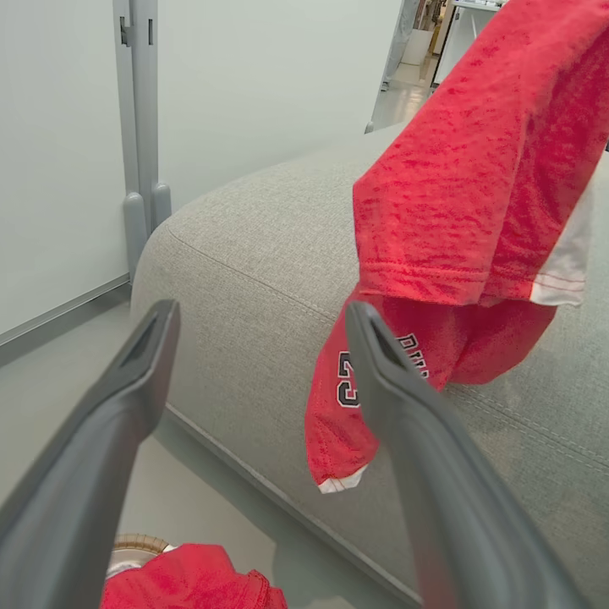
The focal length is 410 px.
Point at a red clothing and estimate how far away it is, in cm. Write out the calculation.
Location: (470, 205)
Edges: (429, 99), (589, 232)
Size in pixels = √((589 − 429)² + (232 − 99)²) = 208 px
True size ≈ 11.0 cm
Depth = focal length × true size / size in pixels = 410 × 11.0 / 208 = 21.7 cm
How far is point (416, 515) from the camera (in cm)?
6.6
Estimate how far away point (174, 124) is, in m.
0.734
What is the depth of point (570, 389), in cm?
29.1
